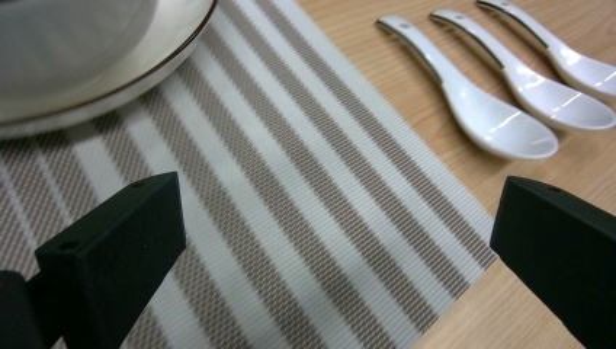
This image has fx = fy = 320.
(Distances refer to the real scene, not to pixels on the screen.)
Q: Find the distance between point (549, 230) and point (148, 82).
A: Around 0.141 m.
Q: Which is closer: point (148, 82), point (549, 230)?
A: The nearer one is point (549, 230).
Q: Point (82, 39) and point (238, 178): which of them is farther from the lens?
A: Point (238, 178) is the farther one.
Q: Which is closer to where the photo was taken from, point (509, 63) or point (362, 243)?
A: Point (362, 243) is nearer.
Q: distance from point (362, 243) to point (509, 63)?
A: The distance is about 0.164 m.
